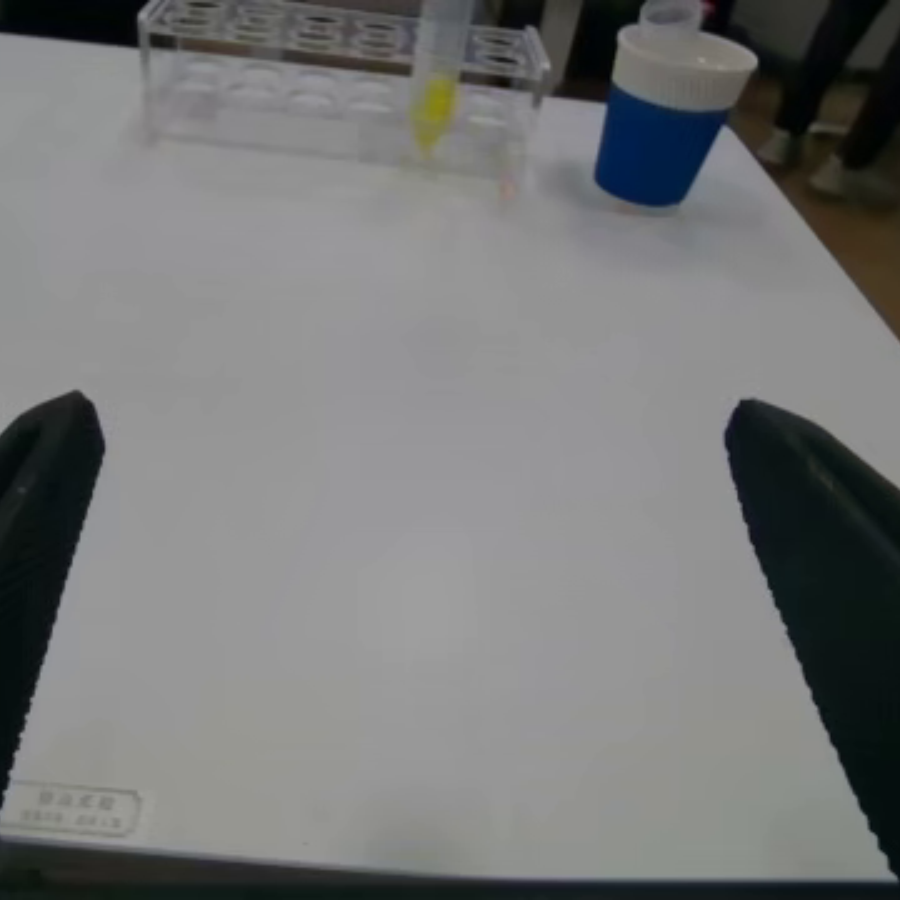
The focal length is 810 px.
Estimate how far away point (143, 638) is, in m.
0.248
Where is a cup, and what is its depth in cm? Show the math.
Location: (678, 76)
Edges: (608, 109), (719, 128)
Apparent span = √((719 − 608)² + (128 − 109)²) = 113 px
Real span ≈ 6.2 cm
Depth = focal length × real span ÷ apparent span = 810 × 6.2 ÷ 113 = 44.4 cm
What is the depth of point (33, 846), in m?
0.207
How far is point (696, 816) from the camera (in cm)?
22.4
